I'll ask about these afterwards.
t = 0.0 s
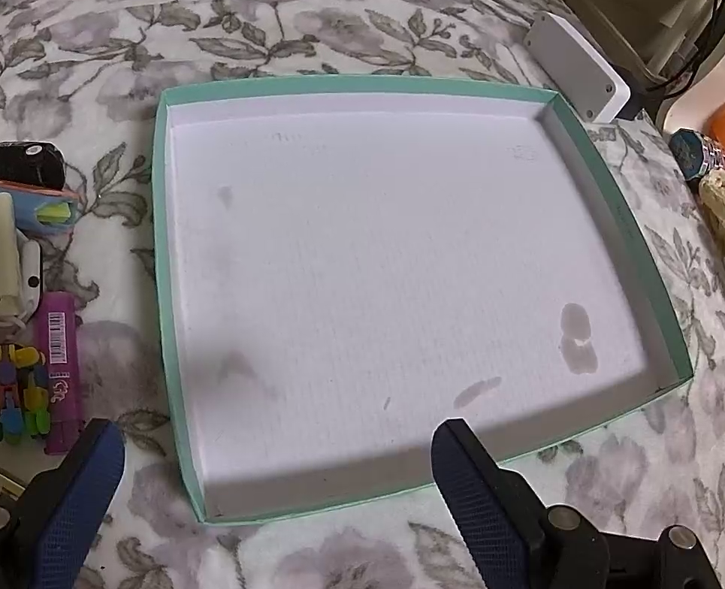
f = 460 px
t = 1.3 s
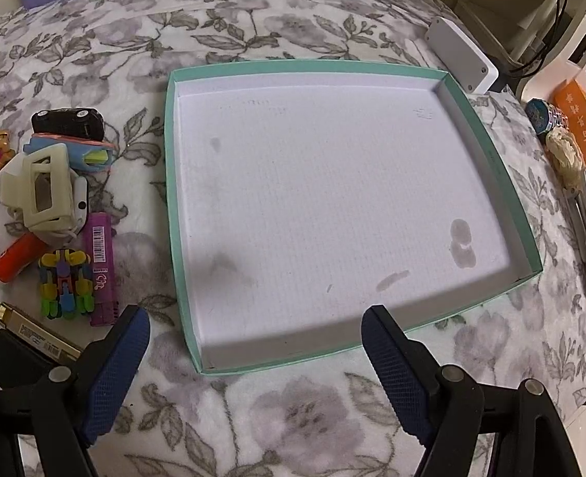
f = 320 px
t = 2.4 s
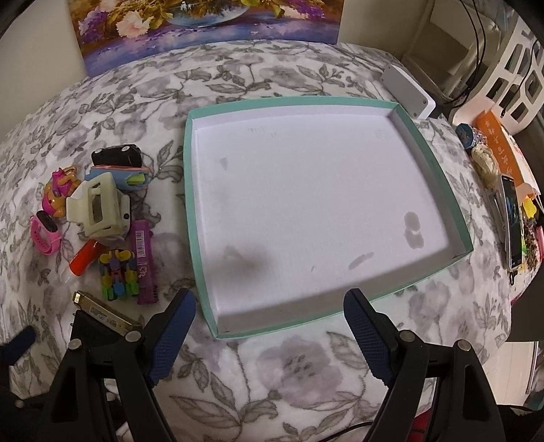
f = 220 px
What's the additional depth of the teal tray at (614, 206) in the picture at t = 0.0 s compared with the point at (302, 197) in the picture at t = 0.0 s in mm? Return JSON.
{"estimate_mm": 39}
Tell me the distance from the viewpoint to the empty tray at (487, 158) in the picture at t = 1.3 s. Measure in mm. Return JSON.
{"estimate_mm": 273}
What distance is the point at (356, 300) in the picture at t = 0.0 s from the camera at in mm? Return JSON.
{"estimate_mm": 234}
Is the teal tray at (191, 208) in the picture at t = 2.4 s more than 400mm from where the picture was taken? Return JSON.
{"estimate": false}
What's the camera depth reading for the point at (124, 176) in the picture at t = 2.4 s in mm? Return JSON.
{"estimate_mm": 182}
